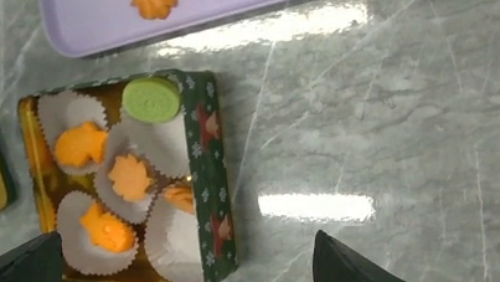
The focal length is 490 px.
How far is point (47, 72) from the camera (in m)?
0.466
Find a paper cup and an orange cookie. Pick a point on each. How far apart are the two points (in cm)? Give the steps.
Paper cup: pixel (91, 260), depth ≈ 45.3 cm
Orange cookie: pixel (113, 235), depth ≈ 43.6 cm
Gap across the image ≈ 3.4 cm
Depth gap = 45.3 - 43.6 = 1.7 cm
Distance = sqrt(gap across the image^2 + depth gap^2) = sqrt(3.4^2 + 1.7^2) = 3.8 cm
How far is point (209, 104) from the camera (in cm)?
36.6
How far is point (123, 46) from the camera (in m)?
0.405
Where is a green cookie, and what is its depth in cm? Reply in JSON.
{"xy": [151, 101], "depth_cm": 38.1}
